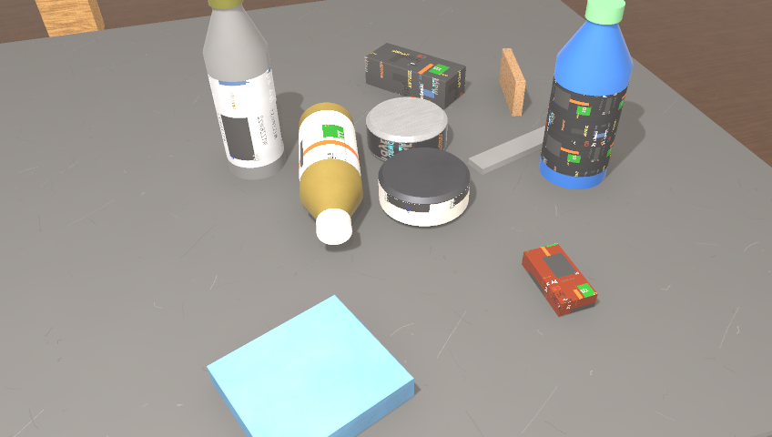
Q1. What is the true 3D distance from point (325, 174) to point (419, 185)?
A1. 3.3 inches.

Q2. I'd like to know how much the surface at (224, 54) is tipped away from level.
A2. 66 deg.

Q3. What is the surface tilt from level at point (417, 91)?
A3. 90 deg.

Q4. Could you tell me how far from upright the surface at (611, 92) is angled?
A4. 0 deg.

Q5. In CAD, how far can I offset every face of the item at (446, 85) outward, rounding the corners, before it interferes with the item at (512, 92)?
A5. 1.8 inches.

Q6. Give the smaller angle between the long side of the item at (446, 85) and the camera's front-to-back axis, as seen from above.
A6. 53 deg.

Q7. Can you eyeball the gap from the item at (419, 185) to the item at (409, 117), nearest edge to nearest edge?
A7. 0.5 inches.

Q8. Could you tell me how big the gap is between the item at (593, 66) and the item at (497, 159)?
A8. 0.5 inches.

